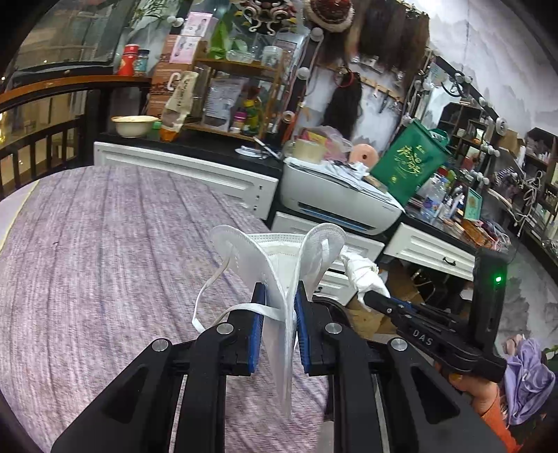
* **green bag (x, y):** (408, 163)
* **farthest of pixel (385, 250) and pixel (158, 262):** pixel (385, 250)
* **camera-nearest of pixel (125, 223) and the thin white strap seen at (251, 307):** the thin white strap seen at (251, 307)
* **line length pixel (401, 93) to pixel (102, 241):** 123.9 centimetres
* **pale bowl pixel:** (134, 125)
